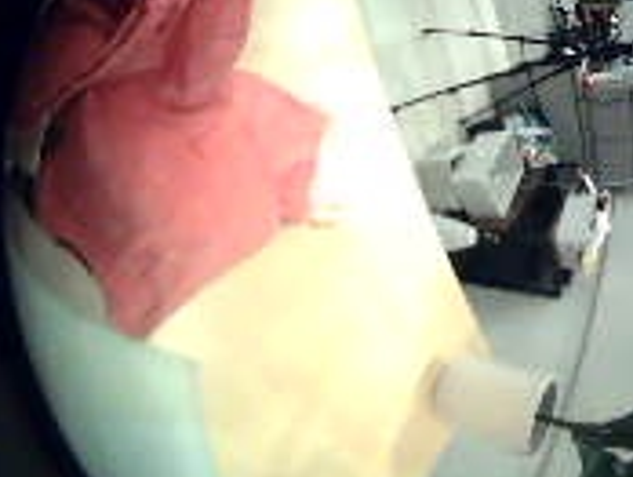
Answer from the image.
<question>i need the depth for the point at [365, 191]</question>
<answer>Close to 0.401m.</answer>
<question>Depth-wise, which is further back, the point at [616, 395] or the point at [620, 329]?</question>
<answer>The point at [620, 329], it's more distant.</answer>
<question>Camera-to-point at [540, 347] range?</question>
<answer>Close to 0.887m.</answer>
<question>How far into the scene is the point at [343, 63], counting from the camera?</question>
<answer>It's about 0.356m away.</answer>
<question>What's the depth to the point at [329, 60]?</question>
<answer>Maybe 0.346m.</answer>
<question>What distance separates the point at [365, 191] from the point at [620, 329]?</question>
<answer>Approximately 1.212m.</answer>
